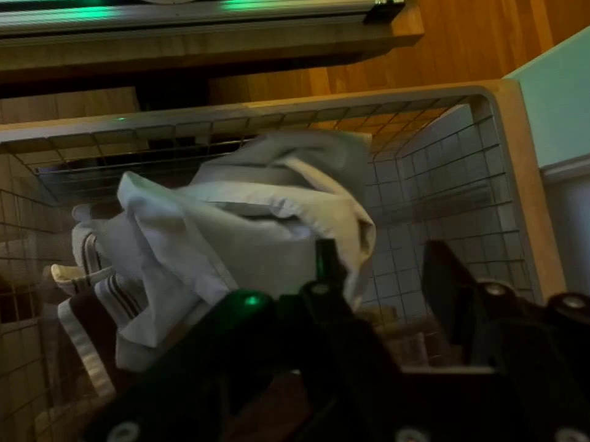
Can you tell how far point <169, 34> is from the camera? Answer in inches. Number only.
19.0
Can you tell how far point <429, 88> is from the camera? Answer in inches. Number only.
19.1
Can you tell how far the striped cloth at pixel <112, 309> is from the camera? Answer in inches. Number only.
19.9
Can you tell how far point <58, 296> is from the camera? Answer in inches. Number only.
19.8
